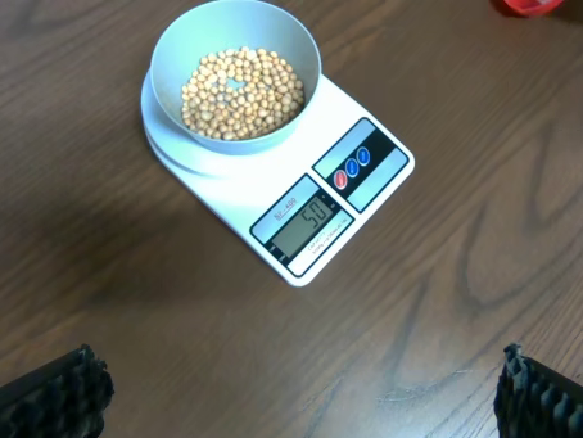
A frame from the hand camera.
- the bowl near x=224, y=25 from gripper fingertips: 31 cm.
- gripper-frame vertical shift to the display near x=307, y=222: Down: 7 cm.
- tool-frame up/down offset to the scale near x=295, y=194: Down: 5 cm.
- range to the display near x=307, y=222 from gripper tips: 24 cm.
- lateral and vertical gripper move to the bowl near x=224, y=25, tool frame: Left: 6 cm, up: 7 cm.
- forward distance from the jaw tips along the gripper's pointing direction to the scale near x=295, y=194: 25 cm.
